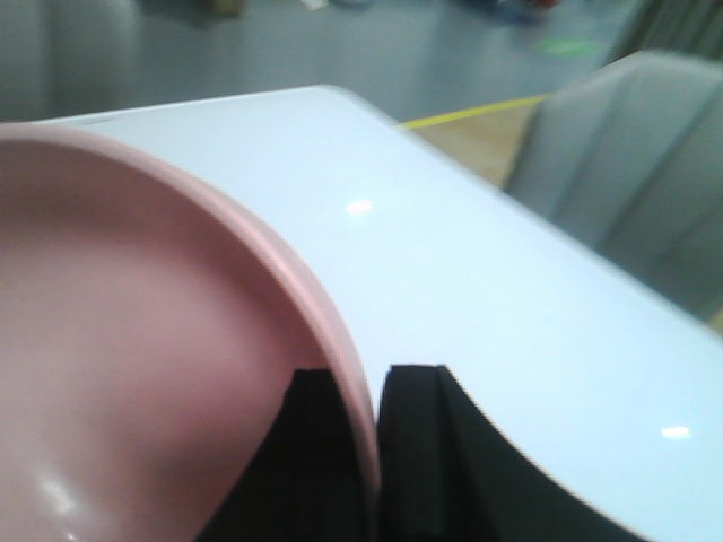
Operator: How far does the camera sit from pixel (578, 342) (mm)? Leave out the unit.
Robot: 561
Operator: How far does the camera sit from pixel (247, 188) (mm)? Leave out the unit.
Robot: 619
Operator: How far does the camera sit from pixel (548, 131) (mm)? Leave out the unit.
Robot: 1073
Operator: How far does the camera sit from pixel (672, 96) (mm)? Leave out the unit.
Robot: 1029
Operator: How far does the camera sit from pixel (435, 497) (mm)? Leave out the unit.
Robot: 86
